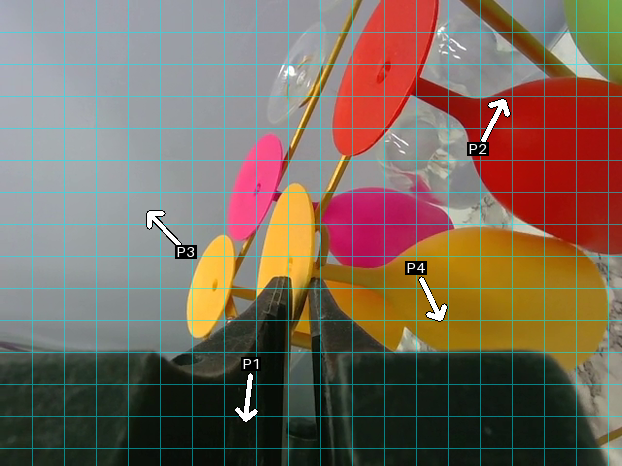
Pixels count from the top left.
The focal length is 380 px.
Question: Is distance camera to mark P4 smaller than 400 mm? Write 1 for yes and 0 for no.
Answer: 1

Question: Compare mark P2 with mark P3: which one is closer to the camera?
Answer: mark P2

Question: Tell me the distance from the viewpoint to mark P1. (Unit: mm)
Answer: 64

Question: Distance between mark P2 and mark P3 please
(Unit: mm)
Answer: 567

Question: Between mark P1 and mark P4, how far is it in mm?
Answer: 126

